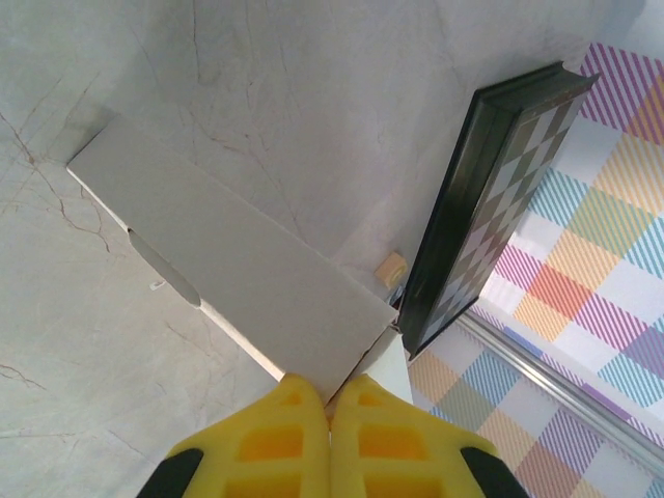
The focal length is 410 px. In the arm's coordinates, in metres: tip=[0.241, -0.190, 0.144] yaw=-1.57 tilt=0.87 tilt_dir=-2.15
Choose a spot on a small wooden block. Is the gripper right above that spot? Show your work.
Small wooden block: at (392, 269)
Spot straight below the gripper: (260, 336)
Gap right in the picture ~ 0.190 m
Gap up in the picture ~ -0.227 m (as if seen from straight overhead; perspective puts the point's pixel above the landing spot)
Picture right, in the arm's axes = (cos(yaw), sin(yaw)) = (cos(-1.57), sin(-1.57)) = (0.001, -1.000)
Picture up, in the arm's axes = (-sin(yaw), cos(yaw)) = (1.000, 0.001)
Move = gap right * picture right + gap up * picture up = 0.190 * (0.001, -1.000) + (-0.227) * (1.000, 0.001) = (-0.227, -0.190) m
Target = tip + move = (0.241, -0.190) + (-0.227, -0.190) = (0.014, -0.380) m
Length of the move = sqrt((-0.227)**2 + (-0.190)**2) = 0.296 m
Lined up (within 0.02 m)? 0.296 >= 0.02, so no
